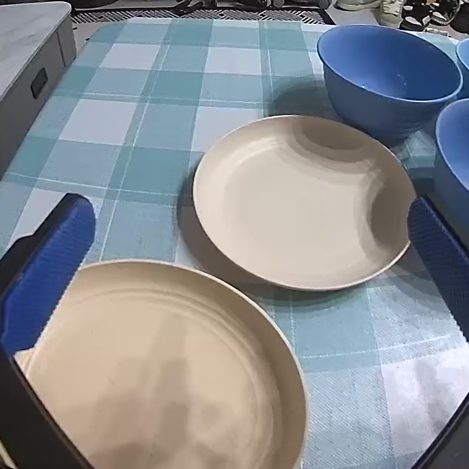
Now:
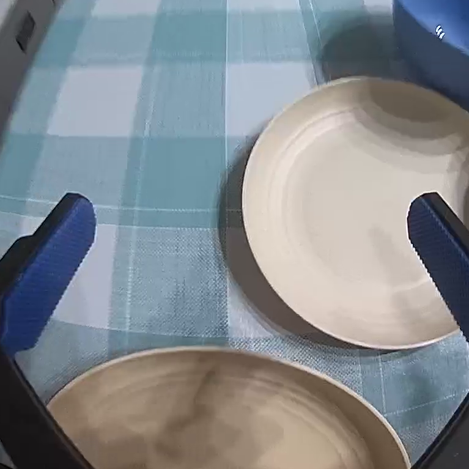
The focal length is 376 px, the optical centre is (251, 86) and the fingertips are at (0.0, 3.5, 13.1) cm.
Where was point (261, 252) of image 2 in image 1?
[206, 222]
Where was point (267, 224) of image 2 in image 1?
[211, 206]
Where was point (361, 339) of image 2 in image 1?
[275, 278]
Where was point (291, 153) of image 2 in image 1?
[233, 163]
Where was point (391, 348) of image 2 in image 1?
[301, 288]
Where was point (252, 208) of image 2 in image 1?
[201, 195]
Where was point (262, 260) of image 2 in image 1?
[206, 227]
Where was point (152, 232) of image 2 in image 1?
[128, 205]
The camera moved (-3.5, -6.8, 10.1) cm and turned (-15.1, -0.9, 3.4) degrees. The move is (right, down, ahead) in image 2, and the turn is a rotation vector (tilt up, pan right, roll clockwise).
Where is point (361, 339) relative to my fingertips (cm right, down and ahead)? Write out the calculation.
Same point in image 1: (275, 278)
Lens distortion: too large to triangulate
Estimated depth ≈ 16.4 cm
Right of the camera ≈ 6.0 cm
Down from the camera ≈ 13.7 cm
Offset = (right, down, depth) − fingertips = (6.0, 13.7, 16.4) − (0.0, 3.5, 13.1) = (6.0, 10.2, 3.3) cm
Between the fingers? no
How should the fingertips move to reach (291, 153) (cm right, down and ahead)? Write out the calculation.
Same point in image 1: (233, 163)
Lens distortion: small
With the camera's turn undone = (233, 163) rotated by (15.1, 0.9, -3.4) degrees = (241, 64)
Disparity in y = 64 − 153 = -89 px
Pixels from centre = 64 − 86 = -22 px
Depth = (focal length × move down − pixels from centre × move ahead) ÷ disparity = (376 × (-6.8) − (-22) × 10.1) ÷ (-89) = (-2556.8 − (-222.2)) ÷ (-89) = -2334.6 ÷ (-89) = 26.2 cm
Right of the camera = (x − centre x) × depth ÷ focal length = (291 − 251) × 26.2 ÷ 376 = 2.8 cm
Down from the camera = (y − centre y) × depth ÷ focal length = (153 − 86) × 26.2 ÷ 376 = 4.7 cm
Offset = (right, down, depth) − fingertips = (2.8, 4.7, 26.2) − (0.0, 3.5, 13.1) = (2.8, 1.2, 13.1) cm
Between the fingers? no
